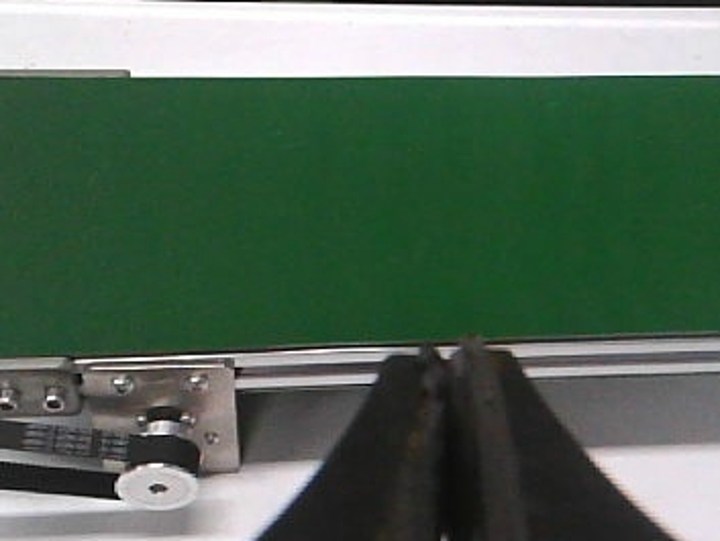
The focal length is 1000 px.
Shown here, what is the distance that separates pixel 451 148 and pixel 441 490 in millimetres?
323

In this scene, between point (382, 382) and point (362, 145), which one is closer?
point (382, 382)

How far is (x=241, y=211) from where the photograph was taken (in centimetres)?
39.1

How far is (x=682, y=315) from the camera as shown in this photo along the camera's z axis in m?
0.359

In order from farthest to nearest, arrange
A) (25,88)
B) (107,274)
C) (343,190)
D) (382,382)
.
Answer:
1. (25,88)
2. (343,190)
3. (107,274)
4. (382,382)

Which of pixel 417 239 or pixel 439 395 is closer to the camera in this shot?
pixel 439 395

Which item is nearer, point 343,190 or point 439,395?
point 439,395

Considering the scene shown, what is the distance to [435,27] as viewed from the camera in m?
0.587

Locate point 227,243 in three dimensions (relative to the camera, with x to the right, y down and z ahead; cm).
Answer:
(-4.9, -1.0, 38.0)

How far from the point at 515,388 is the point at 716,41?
536 mm

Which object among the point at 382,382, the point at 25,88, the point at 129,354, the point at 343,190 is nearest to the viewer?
the point at 382,382

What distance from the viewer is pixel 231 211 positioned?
39.1 cm

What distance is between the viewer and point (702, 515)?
38.5 centimetres

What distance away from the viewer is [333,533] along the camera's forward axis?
8.0 cm

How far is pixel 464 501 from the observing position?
107 millimetres

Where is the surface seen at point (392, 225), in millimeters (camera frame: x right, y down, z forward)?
(13, -17, 387)

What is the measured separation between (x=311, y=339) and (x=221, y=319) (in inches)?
1.28

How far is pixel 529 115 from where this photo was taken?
0.432 meters

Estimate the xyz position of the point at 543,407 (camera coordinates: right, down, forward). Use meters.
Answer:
(0.019, 0.014, 0.102)

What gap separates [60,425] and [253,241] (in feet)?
0.299

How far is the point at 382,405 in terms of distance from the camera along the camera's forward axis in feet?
0.344

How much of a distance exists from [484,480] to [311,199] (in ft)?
1.018
